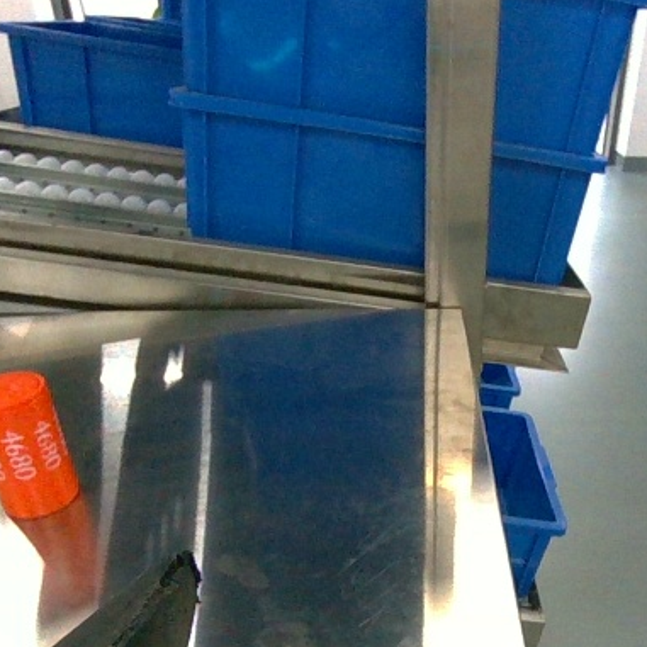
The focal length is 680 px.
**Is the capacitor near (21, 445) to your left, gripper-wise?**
Yes

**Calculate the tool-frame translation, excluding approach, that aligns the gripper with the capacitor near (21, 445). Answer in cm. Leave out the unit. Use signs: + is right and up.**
(-24.3, -14.5)

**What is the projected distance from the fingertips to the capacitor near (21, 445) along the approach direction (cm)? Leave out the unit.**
26.2

